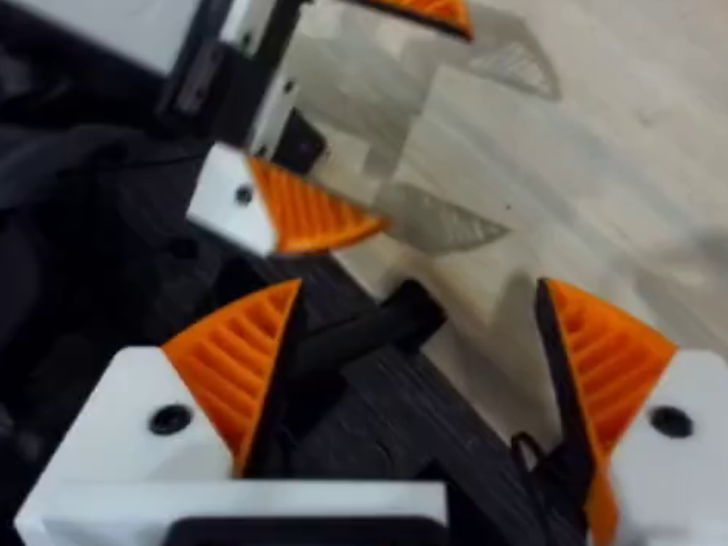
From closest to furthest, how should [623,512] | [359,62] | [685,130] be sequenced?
1. [623,512]
2. [685,130]
3. [359,62]

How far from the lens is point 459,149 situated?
0.420m

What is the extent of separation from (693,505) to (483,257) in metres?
0.343

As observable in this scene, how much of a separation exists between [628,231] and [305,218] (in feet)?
0.750

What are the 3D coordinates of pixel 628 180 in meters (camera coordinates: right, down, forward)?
(0.177, -0.062, 0.365)

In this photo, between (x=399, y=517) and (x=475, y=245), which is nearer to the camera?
(x=399, y=517)

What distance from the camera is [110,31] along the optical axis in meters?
0.254

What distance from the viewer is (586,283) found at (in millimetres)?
388

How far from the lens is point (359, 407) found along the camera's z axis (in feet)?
4.166

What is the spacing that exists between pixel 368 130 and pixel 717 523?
16.01 inches

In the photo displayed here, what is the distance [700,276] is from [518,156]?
5.71 inches

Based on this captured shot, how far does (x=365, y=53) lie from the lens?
44.8 centimetres

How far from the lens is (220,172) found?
283mm

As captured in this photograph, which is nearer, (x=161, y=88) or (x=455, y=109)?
(x=161, y=88)

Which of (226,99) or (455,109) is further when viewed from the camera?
(455,109)

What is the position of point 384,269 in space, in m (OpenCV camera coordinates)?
(0.017, -0.003, 0.465)

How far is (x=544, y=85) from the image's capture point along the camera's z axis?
38.3cm

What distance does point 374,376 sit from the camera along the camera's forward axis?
1.243 metres

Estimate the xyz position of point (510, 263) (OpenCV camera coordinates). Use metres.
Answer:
(0.109, -0.007, 0.412)

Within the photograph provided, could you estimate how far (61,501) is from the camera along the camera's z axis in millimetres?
123

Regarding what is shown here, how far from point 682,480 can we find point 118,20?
27.1 cm

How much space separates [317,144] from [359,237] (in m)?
0.227

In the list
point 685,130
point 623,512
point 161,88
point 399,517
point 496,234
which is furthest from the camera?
point 496,234
